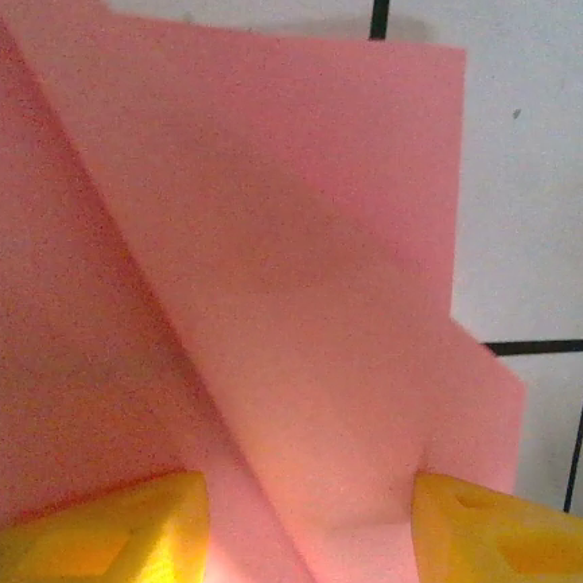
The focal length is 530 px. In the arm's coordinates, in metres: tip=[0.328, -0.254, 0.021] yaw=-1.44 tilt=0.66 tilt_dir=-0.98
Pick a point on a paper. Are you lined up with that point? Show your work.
Paper: at (170, 257)
Going straight down, the gripper lands at: (286, 481)
Error right in the picture ≈ -0.019 m
Error up in the picture ≈ 0.043 m
Picture right, in the arm's axes = (cos(yaw), sin(yaw)) = (cos(-1.44), sin(-1.44)) = (0.130, -0.991)
Picture up, in the arm's axes = (-sin(yaw), cos(yaw)) = (0.991, 0.130)
Move = error right · picture right + error up · picture up = -0.019 · (0.130, -0.991) + 0.043 · (0.991, 0.130) = (0.040, 0.024) m
Target = tip + move = (0.328, -0.254) + (0.040, 0.024) = (0.368, -0.230) m
Distance to move = √(0.040² + 0.024²) = 0.047 m
Lined up (within 0.02 m)? 0.047 ≥ 0.02, so no
